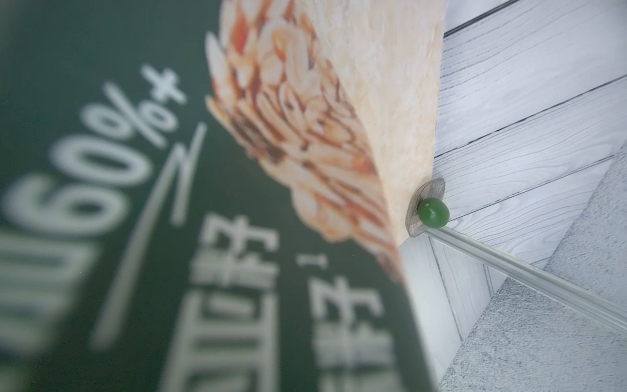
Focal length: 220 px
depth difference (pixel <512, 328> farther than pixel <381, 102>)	11.7 centimeters
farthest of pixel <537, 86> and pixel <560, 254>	pixel <560, 254>
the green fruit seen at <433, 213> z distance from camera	51.1 centimeters
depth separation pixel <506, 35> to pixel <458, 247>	22.7 centimeters
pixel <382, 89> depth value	33.1 centimeters
